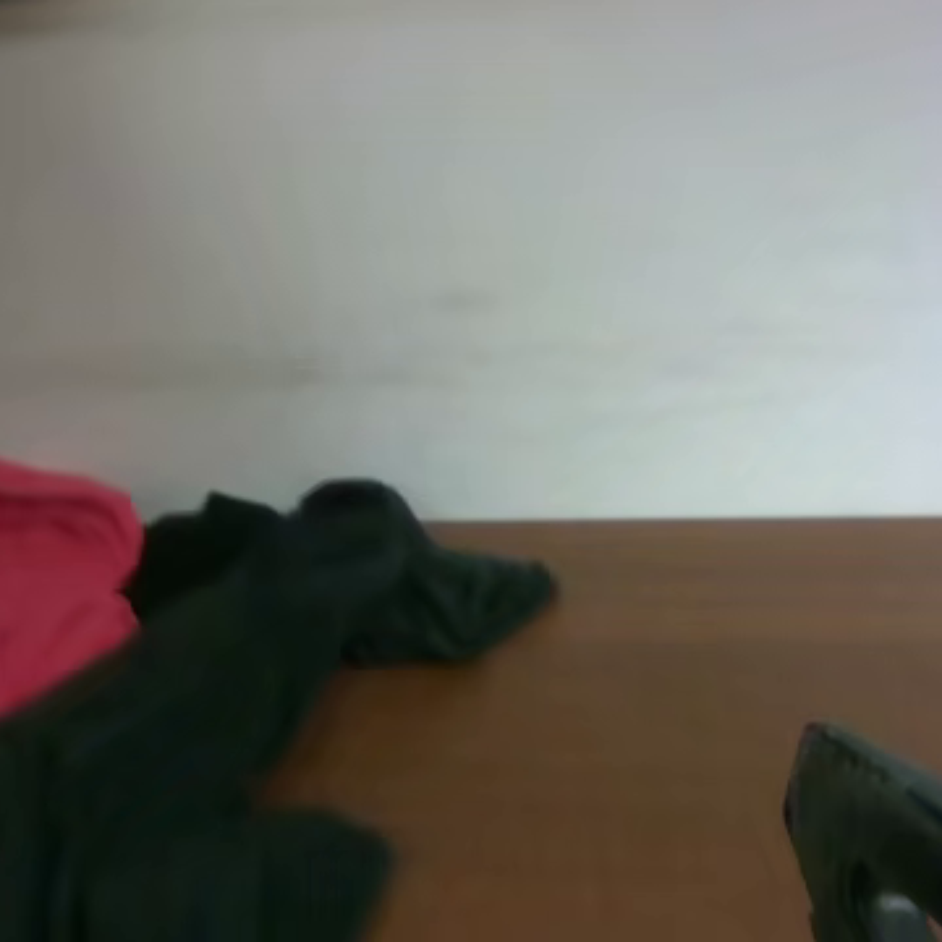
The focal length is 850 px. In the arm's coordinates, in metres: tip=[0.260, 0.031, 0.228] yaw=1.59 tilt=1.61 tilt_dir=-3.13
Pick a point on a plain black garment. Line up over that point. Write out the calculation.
Plain black garment: at (77, 828)
Spot straight below the gripper: below the picture
Gap right in the picture ≈ -0.136 m
Gap up in the picture ≈ 0.178 m
Picture right, in the arm's axes = (cos(yaw), sin(yaw)) = (cos(1.59), sin(1.59)) = (-0.019, 1.000)
Picture up, in the arm's axes = (-sin(yaw), cos(yaw)) = (-1.000, -0.019)
Move = gap right × picture right + gap up × picture up = -0.136 × (-0.019, 1.000) + 0.178 × (-1.000, -0.019) = (-0.175, -0.139) m
New position = tip + move = (0.260, 0.031) + (-0.175, -0.139) = (0.085, -0.108) m
Length of the move = √((-0.175)² + (-0.139)²) = 0.223 m
Already lined up (within 0.02 m)? 0.223 ≥ 0.02, so no
